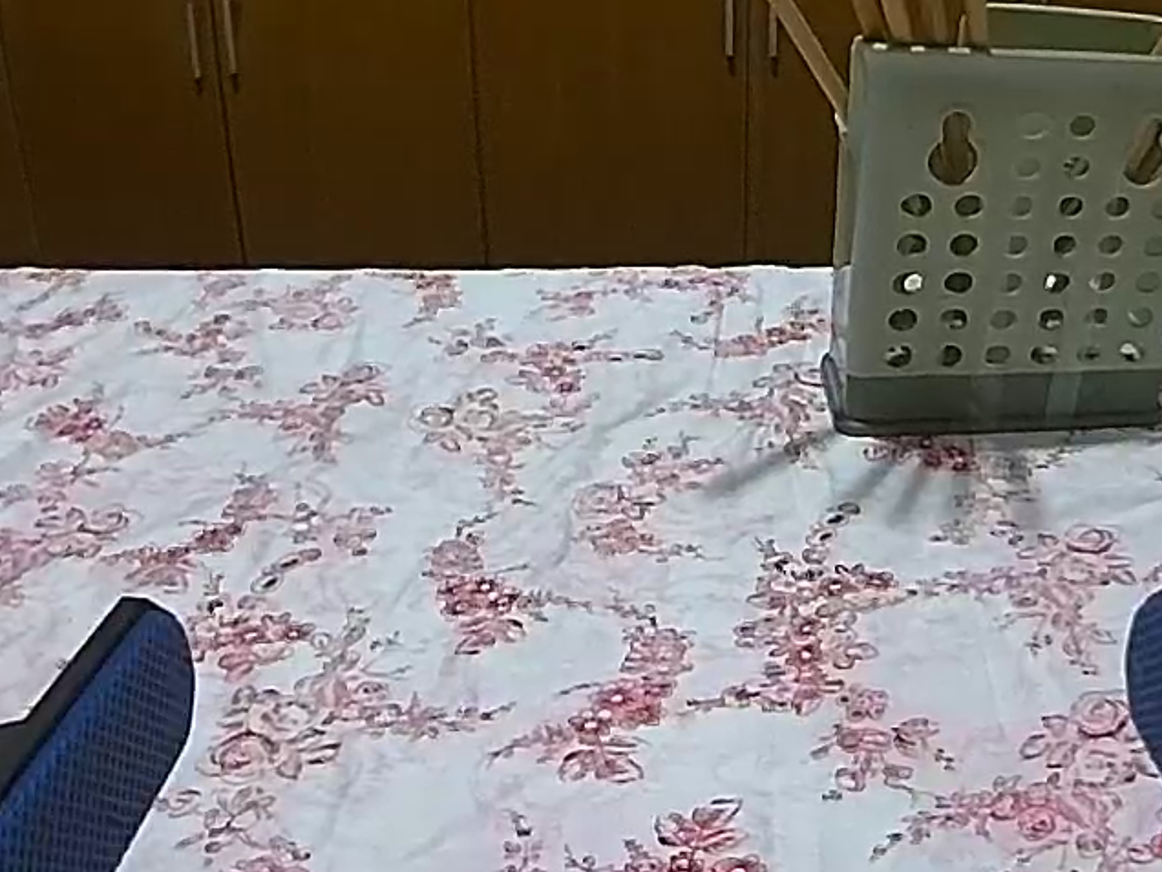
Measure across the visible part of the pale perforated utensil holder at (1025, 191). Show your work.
Real size: about 15.5 cm
Opposite edges: (1016, 430), (1044, 9)
Size in pixels = sqrt((1044 - 1016)^2 + (430 - 9)^2) = 422 px
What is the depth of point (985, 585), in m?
0.323
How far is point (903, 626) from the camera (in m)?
0.307
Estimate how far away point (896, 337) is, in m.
0.388
